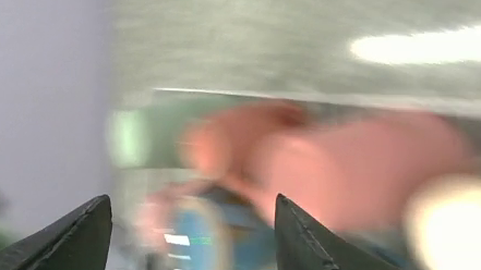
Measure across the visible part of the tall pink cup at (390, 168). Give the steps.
Actual size ≈ 16.8 cm
Opposite edges: (246, 195), (473, 154)
Size in pixels = sqrt((473 - 246)^2 + (195 - 154)^2) = 231 px
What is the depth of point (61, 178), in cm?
87.2
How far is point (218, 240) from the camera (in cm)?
35.1
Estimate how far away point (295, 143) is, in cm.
25.1
